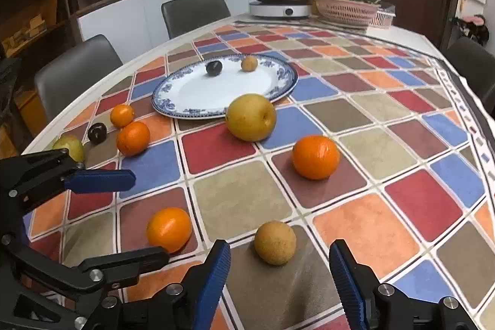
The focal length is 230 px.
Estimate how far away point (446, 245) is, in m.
0.16
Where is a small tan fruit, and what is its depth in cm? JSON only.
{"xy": [249, 64], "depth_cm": 33.5}
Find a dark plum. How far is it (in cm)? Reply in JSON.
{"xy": [214, 67], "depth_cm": 33.4}
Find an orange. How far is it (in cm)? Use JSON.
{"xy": [169, 230], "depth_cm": 14.2}
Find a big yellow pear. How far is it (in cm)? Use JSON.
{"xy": [251, 117], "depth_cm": 20.5}
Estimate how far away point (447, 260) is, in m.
0.15
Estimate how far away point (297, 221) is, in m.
0.18
